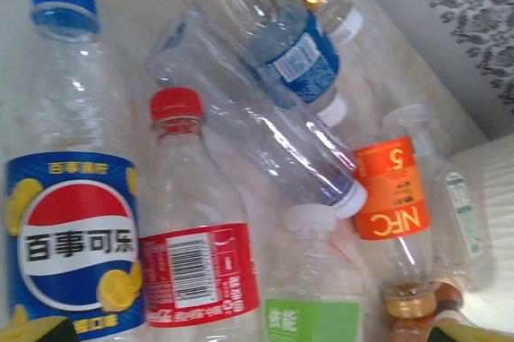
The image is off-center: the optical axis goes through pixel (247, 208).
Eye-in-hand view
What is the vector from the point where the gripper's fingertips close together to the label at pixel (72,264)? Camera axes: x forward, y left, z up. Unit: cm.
4.7, 7.1, 1.2
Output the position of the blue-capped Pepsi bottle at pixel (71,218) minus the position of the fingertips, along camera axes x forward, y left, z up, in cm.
4.9, 7.3, 3.0
